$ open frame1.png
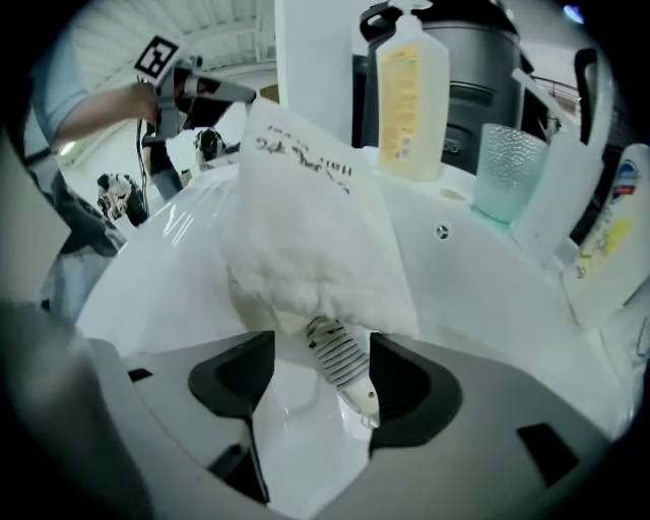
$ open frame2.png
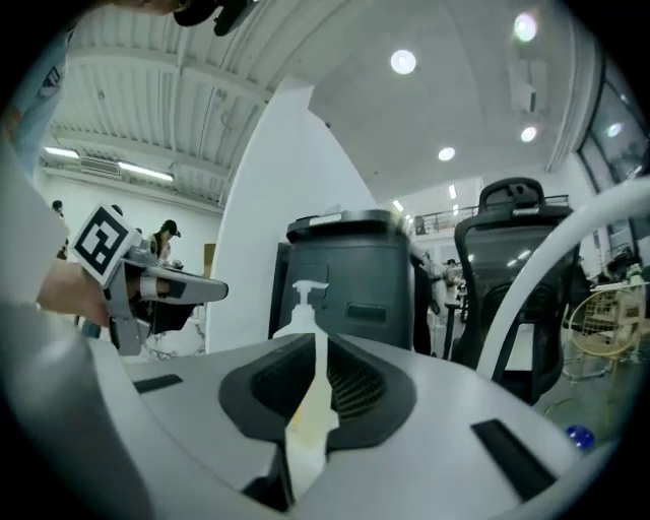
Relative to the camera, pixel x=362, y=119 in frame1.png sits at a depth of 49 centimetres.
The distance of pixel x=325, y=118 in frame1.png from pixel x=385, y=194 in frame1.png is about 46 centimetres.
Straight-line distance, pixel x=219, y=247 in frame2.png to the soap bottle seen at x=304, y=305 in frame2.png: 44 centimetres.
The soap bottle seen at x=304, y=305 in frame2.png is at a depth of 24 centimetres.
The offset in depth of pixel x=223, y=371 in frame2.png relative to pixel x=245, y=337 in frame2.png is -48 centimetres.
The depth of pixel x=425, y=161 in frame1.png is 18 centimetres.
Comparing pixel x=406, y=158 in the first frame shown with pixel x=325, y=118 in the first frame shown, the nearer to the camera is pixel x=406, y=158 in the first frame shown.
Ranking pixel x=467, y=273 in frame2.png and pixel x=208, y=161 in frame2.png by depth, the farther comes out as pixel x=208, y=161 in frame2.png.
